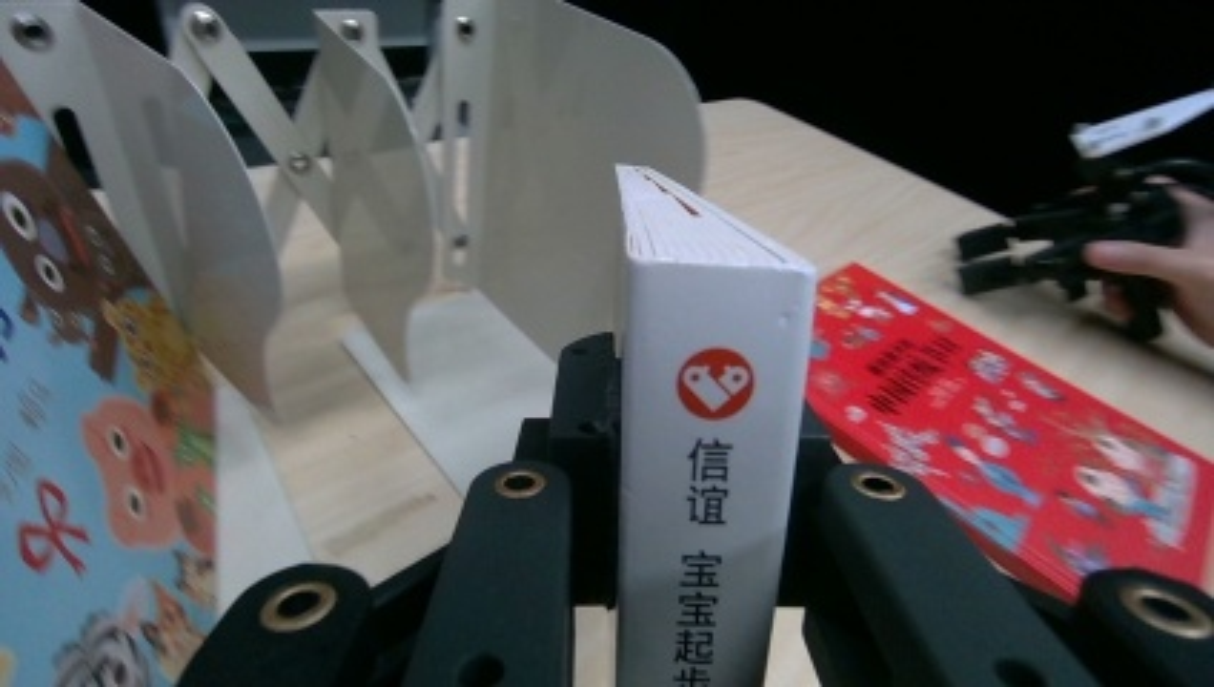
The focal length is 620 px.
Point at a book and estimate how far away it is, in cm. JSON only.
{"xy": [714, 316], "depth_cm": 6.1}
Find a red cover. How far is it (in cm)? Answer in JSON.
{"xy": [1077, 493], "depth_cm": 31.4}
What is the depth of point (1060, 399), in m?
0.376
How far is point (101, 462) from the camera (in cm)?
16.3
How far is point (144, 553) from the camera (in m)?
0.170
